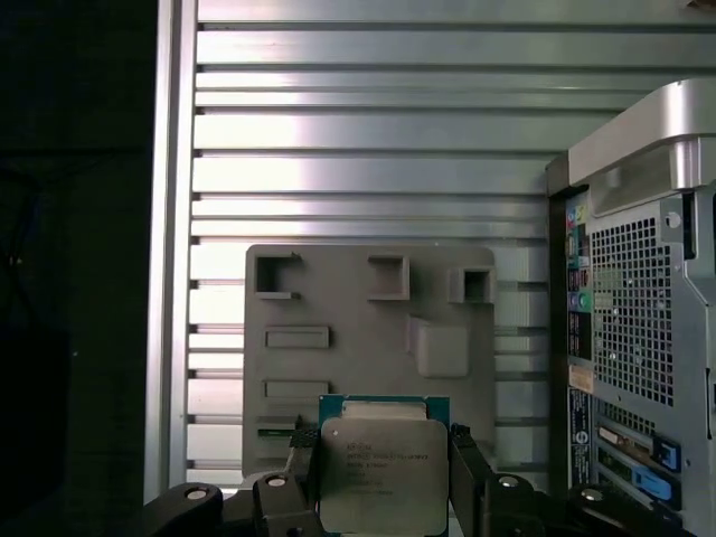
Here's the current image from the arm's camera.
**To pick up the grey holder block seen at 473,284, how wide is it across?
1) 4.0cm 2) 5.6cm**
1

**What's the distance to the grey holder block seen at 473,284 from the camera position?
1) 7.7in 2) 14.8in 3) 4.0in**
2

